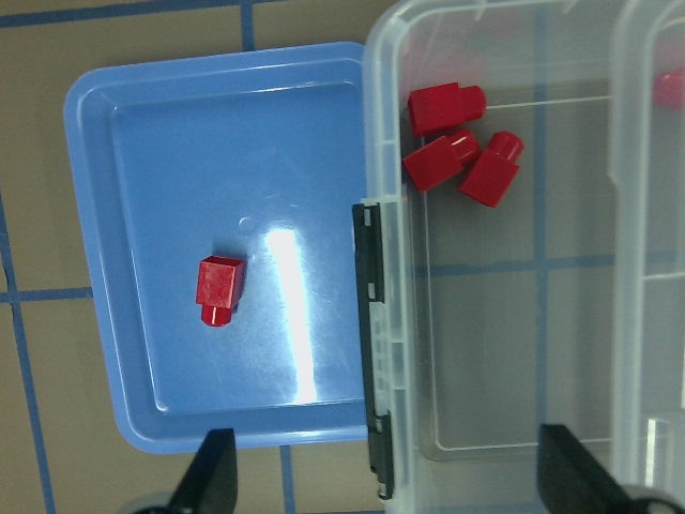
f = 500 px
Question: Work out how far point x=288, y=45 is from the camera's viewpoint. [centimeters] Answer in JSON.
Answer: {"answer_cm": 40.8}

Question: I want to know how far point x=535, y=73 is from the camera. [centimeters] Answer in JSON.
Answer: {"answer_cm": 39.0}

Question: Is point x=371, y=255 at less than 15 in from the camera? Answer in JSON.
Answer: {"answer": true}

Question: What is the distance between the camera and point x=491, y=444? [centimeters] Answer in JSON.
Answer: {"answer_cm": 46.1}

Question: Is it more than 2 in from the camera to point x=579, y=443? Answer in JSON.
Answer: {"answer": true}

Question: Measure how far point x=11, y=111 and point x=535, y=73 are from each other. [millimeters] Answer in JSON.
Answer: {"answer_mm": 438}

